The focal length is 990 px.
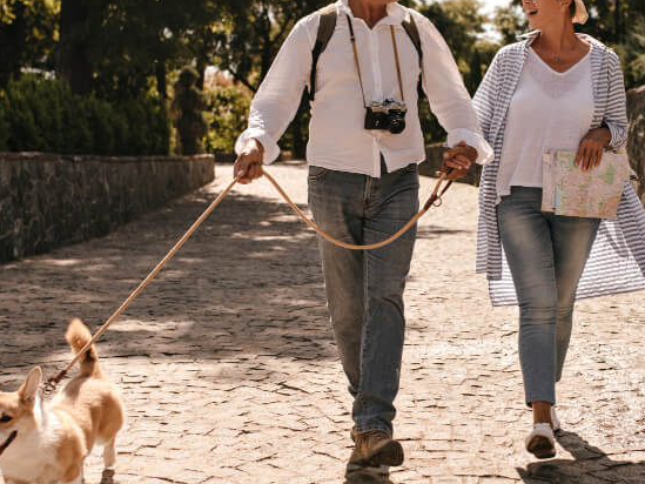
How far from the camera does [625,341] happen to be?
6.60 meters

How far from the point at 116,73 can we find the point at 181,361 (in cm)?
1591

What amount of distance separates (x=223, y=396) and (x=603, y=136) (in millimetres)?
2375

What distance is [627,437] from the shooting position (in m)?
4.44

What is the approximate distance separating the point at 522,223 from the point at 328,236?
0.88 meters

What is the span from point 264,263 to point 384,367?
293 inches

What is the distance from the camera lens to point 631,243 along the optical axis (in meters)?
4.66

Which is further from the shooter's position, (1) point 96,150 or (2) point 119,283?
(1) point 96,150

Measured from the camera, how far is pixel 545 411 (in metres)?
4.09

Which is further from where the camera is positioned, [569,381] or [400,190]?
[569,381]

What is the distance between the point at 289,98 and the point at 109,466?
168 centimetres

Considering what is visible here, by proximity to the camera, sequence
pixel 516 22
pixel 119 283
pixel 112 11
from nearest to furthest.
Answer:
pixel 119 283 → pixel 112 11 → pixel 516 22

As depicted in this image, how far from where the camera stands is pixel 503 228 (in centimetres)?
442

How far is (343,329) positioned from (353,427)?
465 millimetres

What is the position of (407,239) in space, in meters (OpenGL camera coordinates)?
(0.35, 0.01, -4.10)

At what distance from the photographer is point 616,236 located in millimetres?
4738

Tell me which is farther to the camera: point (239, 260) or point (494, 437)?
point (239, 260)

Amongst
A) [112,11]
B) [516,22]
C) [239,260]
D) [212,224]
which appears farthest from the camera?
[516,22]

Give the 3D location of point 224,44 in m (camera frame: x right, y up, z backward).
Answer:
(-4.31, 8.78, -43.93)

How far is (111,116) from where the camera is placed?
18.4 m

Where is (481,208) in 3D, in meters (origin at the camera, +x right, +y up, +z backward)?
(0.76, 0.16, -4.69)

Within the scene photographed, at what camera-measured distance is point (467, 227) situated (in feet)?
54.3

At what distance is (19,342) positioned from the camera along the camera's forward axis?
22.2ft
